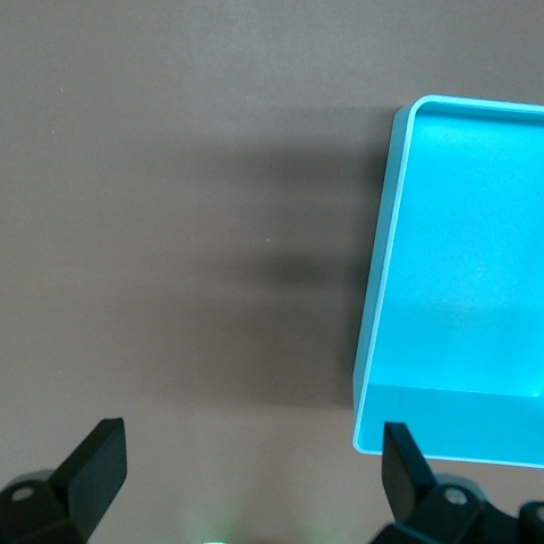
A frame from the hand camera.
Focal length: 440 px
Per the end effector's camera, does it need to go up or down to point at the turquoise bin at (x=380, y=295)?
=> up
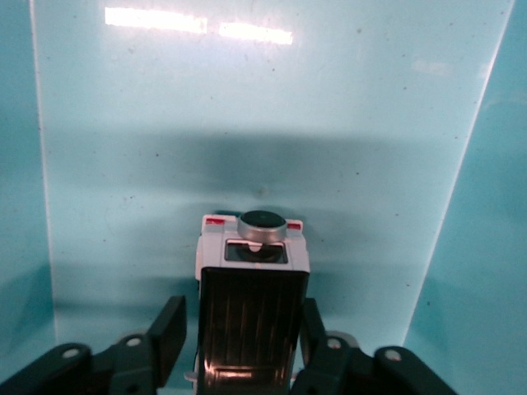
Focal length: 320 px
Per the end effector's camera, does it need to go up or down to point at the white jeep toy at (x=253, y=288)?
=> up
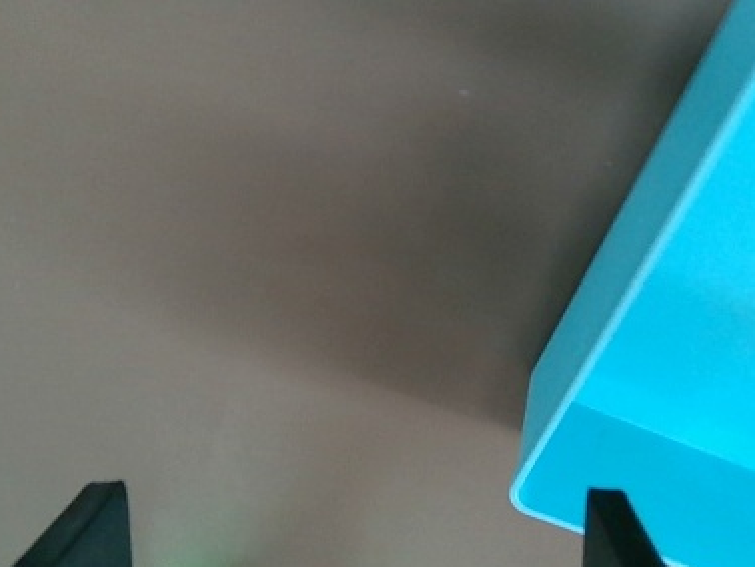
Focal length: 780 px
Per the end effector's camera, does it need to go up or down to point at the bin at (x=709, y=245)?
=> up
